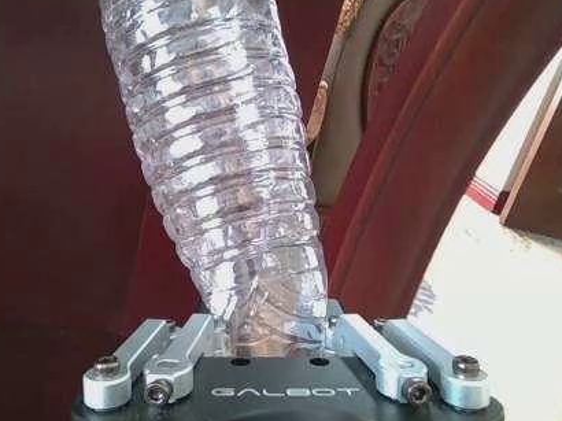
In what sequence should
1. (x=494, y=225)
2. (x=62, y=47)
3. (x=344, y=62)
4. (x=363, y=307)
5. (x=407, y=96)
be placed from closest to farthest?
(x=407, y=96)
(x=363, y=307)
(x=62, y=47)
(x=344, y=62)
(x=494, y=225)

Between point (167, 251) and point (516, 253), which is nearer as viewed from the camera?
point (167, 251)

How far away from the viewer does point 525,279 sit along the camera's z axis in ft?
5.150

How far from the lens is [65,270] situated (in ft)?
2.332

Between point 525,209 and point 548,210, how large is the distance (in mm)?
79

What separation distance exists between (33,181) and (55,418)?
0.287m

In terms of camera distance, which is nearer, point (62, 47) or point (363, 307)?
point (363, 307)

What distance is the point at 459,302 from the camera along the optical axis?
1333mm

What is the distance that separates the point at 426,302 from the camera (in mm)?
1282

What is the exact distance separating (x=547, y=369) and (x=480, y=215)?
0.865 meters

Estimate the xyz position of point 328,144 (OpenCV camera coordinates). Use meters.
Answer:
(0.096, -0.138, 1.123)

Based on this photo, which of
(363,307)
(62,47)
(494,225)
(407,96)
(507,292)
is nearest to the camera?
(407,96)

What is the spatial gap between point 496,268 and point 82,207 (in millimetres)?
1261

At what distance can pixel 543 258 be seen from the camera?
5.755 ft

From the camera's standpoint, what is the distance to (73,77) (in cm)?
61.2

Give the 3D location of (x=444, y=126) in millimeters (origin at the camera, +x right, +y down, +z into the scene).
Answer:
(97, -50, 326)

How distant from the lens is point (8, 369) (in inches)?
25.99

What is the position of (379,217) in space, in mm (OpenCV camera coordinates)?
(65, 4, 366)

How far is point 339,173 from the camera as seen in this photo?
1.140 m

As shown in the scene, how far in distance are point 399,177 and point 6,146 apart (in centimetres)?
50.1

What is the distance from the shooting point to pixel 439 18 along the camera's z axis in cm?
28.9

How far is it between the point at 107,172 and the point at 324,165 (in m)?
0.564

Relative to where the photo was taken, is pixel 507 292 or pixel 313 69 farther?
pixel 507 292
